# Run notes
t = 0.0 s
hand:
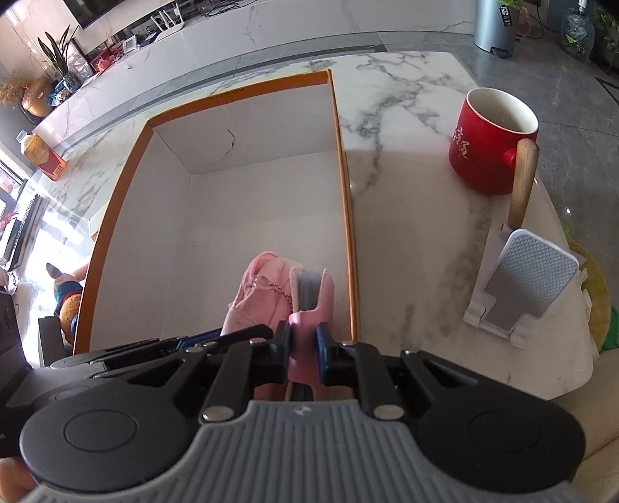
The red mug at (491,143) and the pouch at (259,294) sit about 0.238 m from each other.
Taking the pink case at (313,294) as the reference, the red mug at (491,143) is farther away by 0.065 m.
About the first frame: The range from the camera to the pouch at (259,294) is 0.180 m.
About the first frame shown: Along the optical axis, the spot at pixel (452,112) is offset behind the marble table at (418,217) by 0.053 m.
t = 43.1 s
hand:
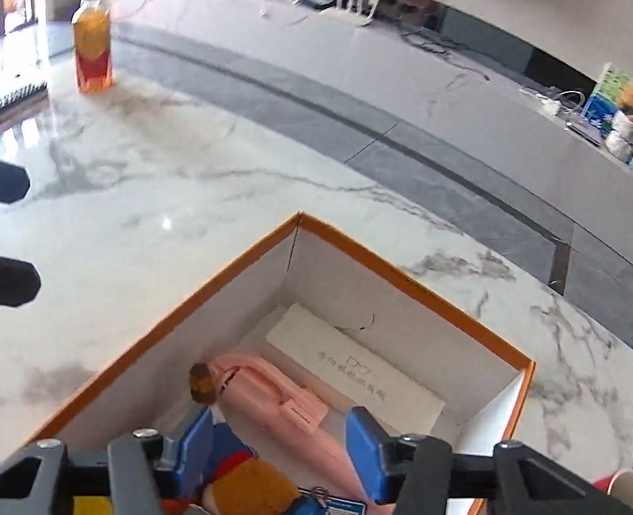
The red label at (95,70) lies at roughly 0.620 m from the camera.
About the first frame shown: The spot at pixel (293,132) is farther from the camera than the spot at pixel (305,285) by 0.162 m.
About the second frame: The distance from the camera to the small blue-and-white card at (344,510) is 0.250 m.
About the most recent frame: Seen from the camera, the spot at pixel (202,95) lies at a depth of 1.538 m.
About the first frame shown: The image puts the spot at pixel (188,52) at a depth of 1.282 m.
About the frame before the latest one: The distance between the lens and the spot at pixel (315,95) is 0.261 m.
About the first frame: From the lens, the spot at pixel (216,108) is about 0.273 m away.
